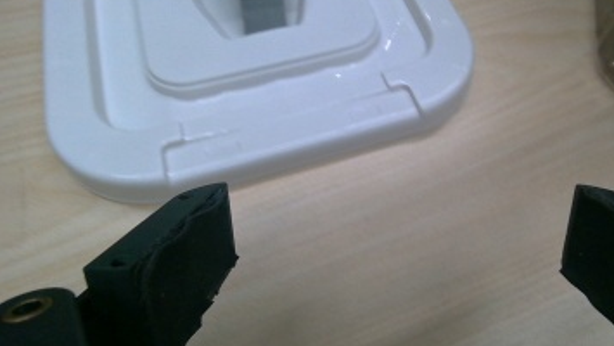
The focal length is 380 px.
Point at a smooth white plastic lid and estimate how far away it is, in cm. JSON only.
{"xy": [192, 104], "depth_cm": 14.5}
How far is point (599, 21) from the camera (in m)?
0.184
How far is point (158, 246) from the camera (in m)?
0.064
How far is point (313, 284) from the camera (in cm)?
12.4
